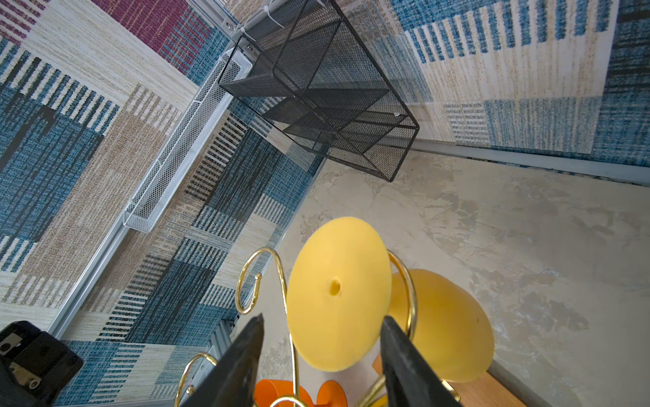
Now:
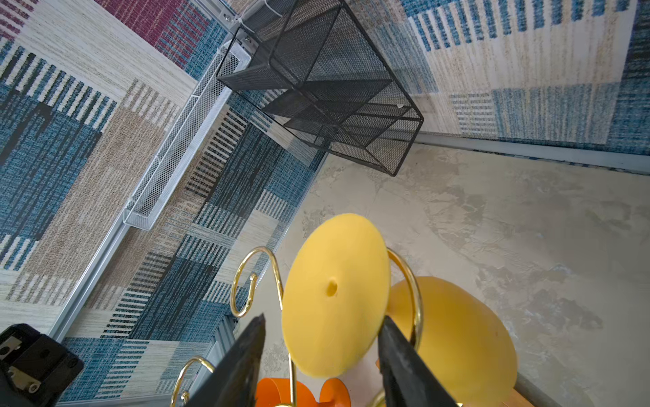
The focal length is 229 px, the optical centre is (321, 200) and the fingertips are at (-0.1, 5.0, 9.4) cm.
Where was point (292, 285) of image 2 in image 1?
[295, 284]
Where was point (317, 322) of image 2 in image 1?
[322, 319]
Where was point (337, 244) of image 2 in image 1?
[339, 245]
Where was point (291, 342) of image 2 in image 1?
[296, 337]
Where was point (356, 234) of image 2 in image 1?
[357, 236]
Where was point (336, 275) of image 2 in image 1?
[339, 275]
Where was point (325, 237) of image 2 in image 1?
[327, 239]
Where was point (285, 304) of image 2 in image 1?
[289, 302]
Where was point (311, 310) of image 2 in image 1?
[315, 308]
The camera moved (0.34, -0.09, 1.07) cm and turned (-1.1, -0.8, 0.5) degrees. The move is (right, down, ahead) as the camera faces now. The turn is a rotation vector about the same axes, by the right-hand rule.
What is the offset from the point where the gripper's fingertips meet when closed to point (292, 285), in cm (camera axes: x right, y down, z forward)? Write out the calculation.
In image 1: (295, 284)
Lens distortion: small
With the camera's turn undone = (295, 284) rotated by (1.1, 0.8, -0.5) degrees = (299, 279)
Shift in x = 299 - 292 = 7 px, too small to triangulate
Depth by eye ≈ 13.8 cm
Right of the camera ≈ -1.7 cm
Down from the camera ≈ 4.7 cm
Offset = (right, down, depth) - fingertips = (-1.7, 4.7, 13.8) - (-0.1, 5.0, 9.4) = (-1.6, -0.3, 4.4) cm
Between the fingers? no
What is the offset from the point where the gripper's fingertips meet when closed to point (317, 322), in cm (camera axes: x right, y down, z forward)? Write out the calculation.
In image 1: (322, 319)
Lens distortion: small, but non-square pixels can throw off triangulation
Depth by eye ≈ 11.3 cm
Right of the camera ≈ -0.2 cm
Down from the camera ≈ 5.6 cm
Offset = (right, down, depth) - fingertips = (-0.2, 5.6, 11.3) - (-0.1, 5.0, 9.4) = (-0.1, 0.6, 1.9) cm
Between the fingers? maybe
